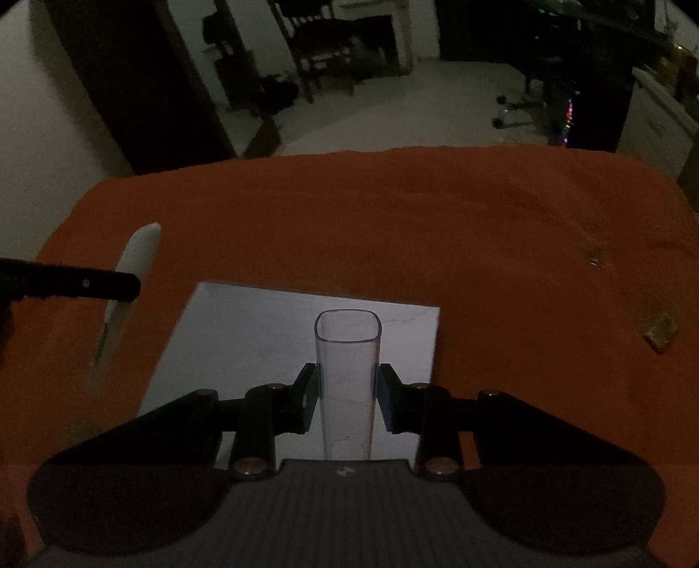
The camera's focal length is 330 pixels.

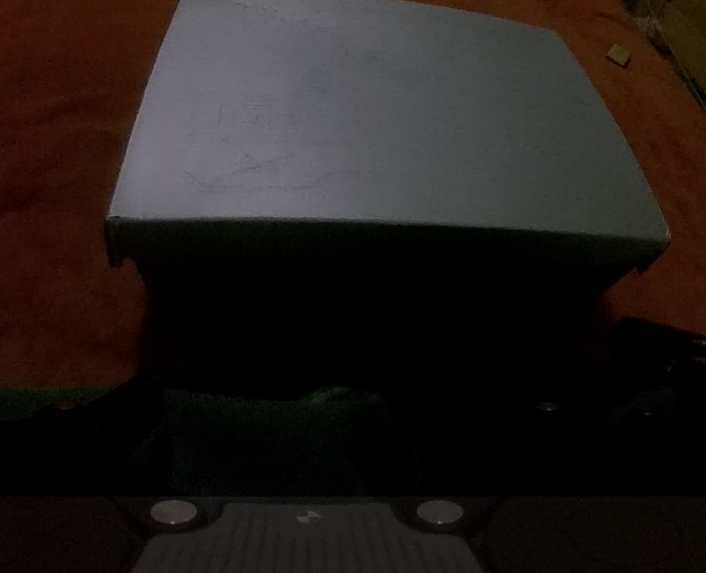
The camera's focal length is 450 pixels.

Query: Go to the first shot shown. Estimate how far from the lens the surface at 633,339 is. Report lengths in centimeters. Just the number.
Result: 36.5
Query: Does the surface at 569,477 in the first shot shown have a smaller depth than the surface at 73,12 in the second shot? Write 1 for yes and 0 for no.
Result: 1
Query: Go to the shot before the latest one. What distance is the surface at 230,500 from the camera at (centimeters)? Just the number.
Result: 4.6
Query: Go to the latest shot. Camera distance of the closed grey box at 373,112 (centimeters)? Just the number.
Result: 25.2
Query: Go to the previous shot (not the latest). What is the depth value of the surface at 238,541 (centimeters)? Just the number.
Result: 3.7
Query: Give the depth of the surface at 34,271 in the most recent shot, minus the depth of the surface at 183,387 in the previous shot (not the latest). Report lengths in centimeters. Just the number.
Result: -9.9
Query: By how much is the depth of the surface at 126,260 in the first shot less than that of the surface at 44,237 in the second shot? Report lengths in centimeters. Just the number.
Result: 10.5
